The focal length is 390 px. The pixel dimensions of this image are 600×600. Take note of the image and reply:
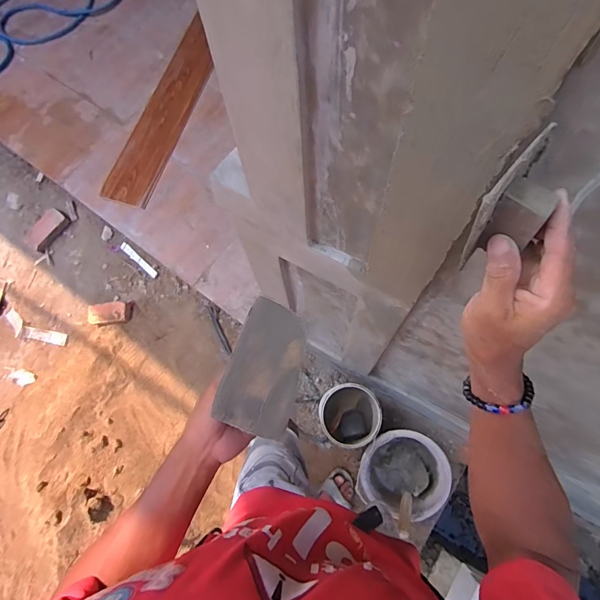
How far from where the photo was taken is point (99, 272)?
1.539m

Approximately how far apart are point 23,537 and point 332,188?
4.513 feet

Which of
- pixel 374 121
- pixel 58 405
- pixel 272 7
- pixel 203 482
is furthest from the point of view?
pixel 58 405

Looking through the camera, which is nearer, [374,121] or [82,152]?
[374,121]

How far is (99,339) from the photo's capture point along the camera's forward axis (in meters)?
1.409

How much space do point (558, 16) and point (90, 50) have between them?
2.109 metres

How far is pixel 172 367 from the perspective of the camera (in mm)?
1379

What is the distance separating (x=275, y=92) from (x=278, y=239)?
0.321 m

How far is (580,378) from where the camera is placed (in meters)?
0.566

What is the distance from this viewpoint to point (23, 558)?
1152 mm

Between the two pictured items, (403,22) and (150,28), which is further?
(150,28)

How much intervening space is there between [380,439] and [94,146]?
1592mm

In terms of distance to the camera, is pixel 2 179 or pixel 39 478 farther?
pixel 2 179

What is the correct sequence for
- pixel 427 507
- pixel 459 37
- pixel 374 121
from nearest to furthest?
1. pixel 459 37
2. pixel 374 121
3. pixel 427 507

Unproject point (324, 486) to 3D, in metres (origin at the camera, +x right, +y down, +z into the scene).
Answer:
(0.076, 0.581, 1.228)

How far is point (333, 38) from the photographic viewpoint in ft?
1.058

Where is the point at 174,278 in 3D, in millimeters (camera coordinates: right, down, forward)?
(-468, -80, 1465)

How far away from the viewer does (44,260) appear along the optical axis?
1526mm

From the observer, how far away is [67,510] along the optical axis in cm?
103.5

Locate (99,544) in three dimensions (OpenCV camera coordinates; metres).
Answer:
(-0.210, 0.257, 0.413)

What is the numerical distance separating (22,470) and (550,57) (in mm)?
1545

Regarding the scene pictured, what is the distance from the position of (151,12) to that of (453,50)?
203.8 cm

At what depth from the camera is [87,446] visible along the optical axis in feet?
3.906
